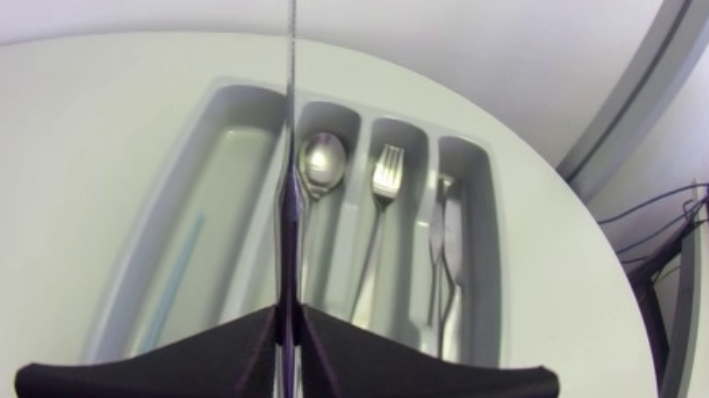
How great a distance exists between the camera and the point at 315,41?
54.8cm

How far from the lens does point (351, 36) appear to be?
1.791ft

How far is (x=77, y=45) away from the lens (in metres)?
0.43

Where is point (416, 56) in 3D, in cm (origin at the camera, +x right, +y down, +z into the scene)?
(10.8, -23.3, 57.8)

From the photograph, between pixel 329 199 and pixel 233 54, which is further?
pixel 233 54

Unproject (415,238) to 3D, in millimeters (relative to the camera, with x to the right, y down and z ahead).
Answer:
(52, 33, 311)

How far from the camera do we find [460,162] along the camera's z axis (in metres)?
0.38

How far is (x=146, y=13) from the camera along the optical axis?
1.534ft

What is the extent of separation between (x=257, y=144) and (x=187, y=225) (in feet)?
0.38

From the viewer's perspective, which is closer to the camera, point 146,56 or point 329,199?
point 329,199

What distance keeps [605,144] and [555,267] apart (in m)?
0.19

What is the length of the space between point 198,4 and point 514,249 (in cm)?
53.9

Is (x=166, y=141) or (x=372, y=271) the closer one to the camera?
(x=372, y=271)

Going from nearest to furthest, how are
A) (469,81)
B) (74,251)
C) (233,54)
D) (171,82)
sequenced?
1. (74,251)
2. (171,82)
3. (233,54)
4. (469,81)

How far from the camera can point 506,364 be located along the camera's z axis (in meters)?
0.23

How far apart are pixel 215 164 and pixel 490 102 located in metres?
0.52

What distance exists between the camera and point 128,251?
0.716ft

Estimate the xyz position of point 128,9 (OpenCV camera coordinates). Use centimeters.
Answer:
(-34.2, -31.1, 45.4)

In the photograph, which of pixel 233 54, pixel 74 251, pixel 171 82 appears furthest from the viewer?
pixel 233 54

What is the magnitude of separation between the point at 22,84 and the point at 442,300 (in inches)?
24.00

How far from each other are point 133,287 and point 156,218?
55 mm

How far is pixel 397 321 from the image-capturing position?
27.7 centimetres

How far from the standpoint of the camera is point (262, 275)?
25.3cm
